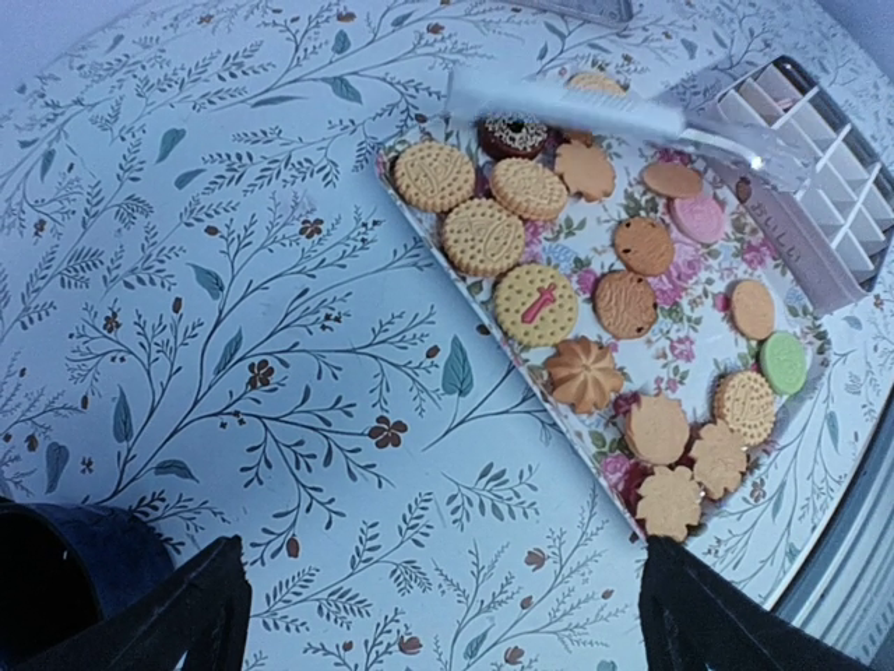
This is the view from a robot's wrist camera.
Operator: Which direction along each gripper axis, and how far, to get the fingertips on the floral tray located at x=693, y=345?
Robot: 15.5 centimetres to the right, 3.8 centimetres down and 17.7 centimetres forward
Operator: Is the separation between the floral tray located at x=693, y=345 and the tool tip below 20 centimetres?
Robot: No
